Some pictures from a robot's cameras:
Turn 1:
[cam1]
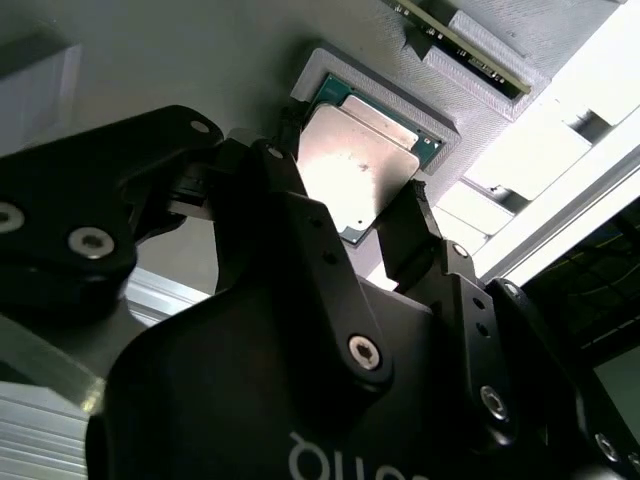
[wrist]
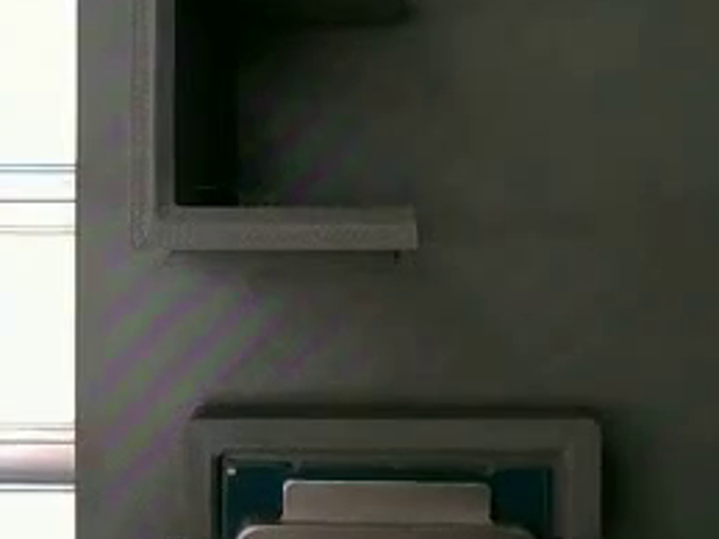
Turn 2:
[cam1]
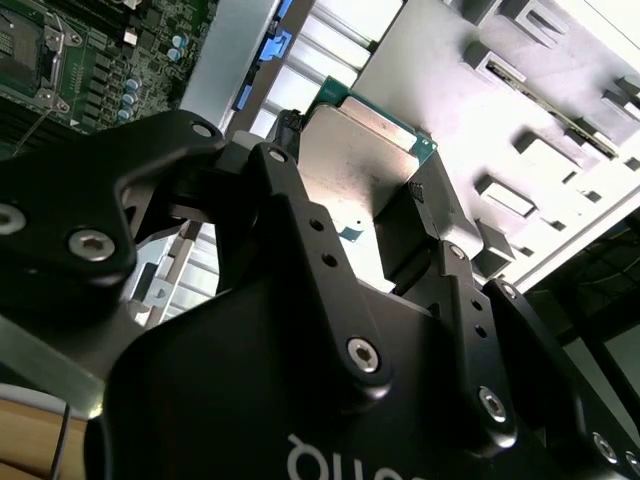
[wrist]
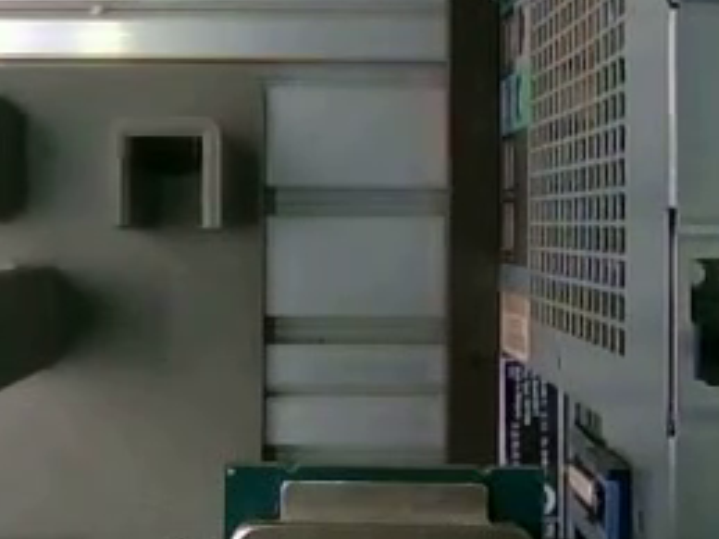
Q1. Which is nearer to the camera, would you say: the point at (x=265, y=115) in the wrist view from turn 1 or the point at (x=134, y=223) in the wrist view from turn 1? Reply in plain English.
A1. Checking the point at (x=265, y=115) in the wrist view from turn 1 against the point at (x=134, y=223) in the wrist view from turn 1, the one with less depth is the point at (x=134, y=223) in the wrist view from turn 1.

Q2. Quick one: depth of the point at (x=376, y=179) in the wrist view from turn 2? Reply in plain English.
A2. The range from the camera to the point at (x=376, y=179) in the wrist view from turn 2 is 33.9 centimeters.

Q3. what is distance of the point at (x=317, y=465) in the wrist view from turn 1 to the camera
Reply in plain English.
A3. The image puts the point at (x=317, y=465) in the wrist view from turn 1 at a depth of 15.3 centimeters.

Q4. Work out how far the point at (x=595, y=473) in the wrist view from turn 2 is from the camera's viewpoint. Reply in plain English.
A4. The distance between the lens and the point at (x=595, y=473) in the wrist view from turn 2 is 21.0 centimeters.

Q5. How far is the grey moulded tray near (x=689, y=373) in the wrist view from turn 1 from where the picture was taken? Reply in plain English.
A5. From the lens, the grey moulded tray near (x=689, y=373) in the wrist view from turn 1 is about 16.6 centimeters away.

